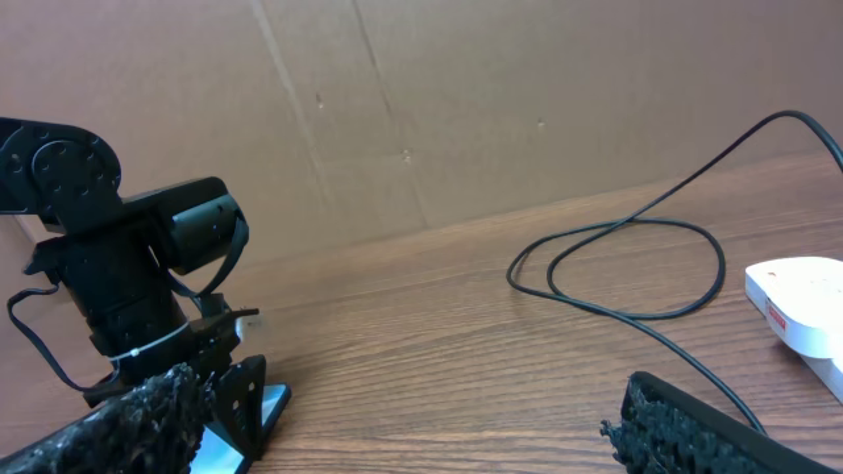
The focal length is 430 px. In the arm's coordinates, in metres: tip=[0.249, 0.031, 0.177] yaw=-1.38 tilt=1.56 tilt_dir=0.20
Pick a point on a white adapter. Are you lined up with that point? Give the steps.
White adapter: at (794, 285)
Going straight down, the gripper lands: below the picture
Offset right in the picture: about 0.224 m
Offset up in the picture: about 0.183 m
Picture right, in the arm's axes = (cos(yaw), sin(yaw)) = (cos(-1.38), sin(-1.38)) = (0.190, -0.982)
Picture up, in the arm's axes = (-sin(yaw), cos(yaw)) = (0.982, 0.190)
Move = offset right * picture right + offset up * picture up = 0.224 * (0.190, -0.982) + 0.183 * (0.982, 0.190) = (0.222, -0.185) m
Goal = tip + move = (0.249, 0.031) + (0.222, -0.185) = (0.471, -0.154) m
Length of the move = sqrt(0.222^2 + (-0.185)^2) = 0.289 m
Lined up (within 0.02 m)? 0.289 >= 0.02, so no
